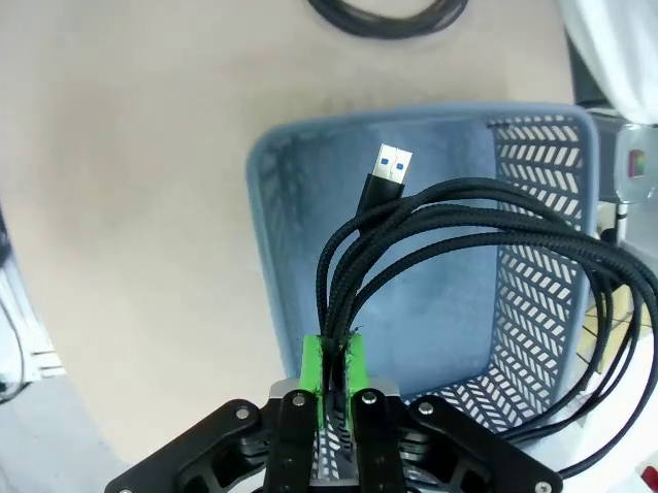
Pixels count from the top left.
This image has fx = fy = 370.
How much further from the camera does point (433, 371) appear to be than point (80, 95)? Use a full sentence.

Along the optical axis, point (433, 371) is offset behind point (80, 95) by 127 mm.

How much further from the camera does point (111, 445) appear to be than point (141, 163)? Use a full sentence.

Along the optical axis, point (111, 445) is offset behind point (141, 163) by 82 mm.

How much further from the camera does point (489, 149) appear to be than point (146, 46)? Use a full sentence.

Along the optical axis, point (489, 149) is offset behind point (146, 46) by 60 mm.

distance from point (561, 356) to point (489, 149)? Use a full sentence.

The real-world distance between point (561, 356) and point (489, 149) is approximately 193 mm.

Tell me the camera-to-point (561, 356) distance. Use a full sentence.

The estimated depth of point (561, 356) from the camera is 255 mm.

